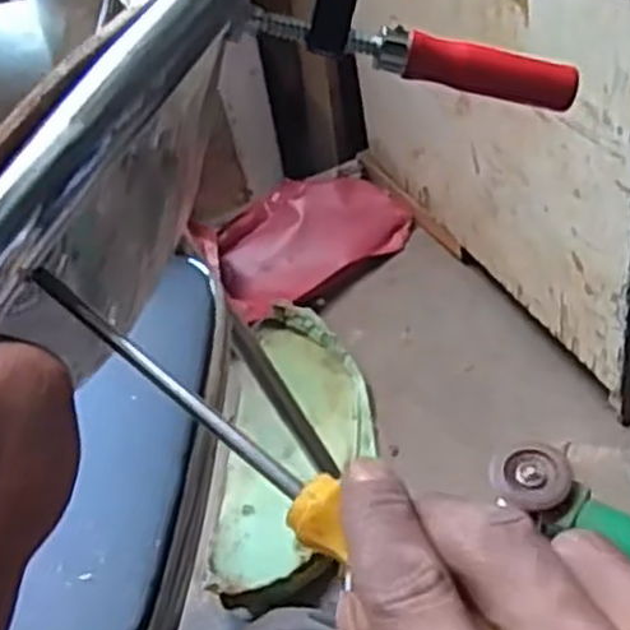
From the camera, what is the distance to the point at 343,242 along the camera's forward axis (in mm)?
1320

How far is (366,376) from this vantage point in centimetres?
116.0

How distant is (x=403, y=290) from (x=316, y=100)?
448 mm

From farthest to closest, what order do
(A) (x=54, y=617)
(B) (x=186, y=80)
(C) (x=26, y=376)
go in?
1. (A) (x=54, y=617)
2. (B) (x=186, y=80)
3. (C) (x=26, y=376)

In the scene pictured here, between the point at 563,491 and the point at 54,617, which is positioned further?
the point at 563,491

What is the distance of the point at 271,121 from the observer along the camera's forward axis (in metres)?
1.550

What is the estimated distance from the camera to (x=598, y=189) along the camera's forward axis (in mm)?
882

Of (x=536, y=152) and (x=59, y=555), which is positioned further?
(x=536, y=152)

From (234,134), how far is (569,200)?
29.05 inches

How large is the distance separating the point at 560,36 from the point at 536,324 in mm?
445

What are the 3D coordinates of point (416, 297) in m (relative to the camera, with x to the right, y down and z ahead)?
(0.139, -0.024, 1.242)

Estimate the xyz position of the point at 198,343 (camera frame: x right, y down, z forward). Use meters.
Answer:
(-0.081, 0.020, 0.661)

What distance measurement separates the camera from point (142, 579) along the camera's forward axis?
53.3cm

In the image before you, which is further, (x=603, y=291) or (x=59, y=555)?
(x=603, y=291)

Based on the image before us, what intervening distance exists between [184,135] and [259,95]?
119.2 centimetres

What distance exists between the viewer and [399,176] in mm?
1346

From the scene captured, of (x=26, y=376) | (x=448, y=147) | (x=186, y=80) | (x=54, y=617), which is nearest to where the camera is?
(x=26, y=376)

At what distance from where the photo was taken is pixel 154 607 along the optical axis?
533 millimetres

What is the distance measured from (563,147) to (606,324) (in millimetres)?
205

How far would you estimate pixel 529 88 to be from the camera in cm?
40.1

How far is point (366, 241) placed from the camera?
1321 millimetres

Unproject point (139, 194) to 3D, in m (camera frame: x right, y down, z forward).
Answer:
(-0.064, -0.045, 0.346)
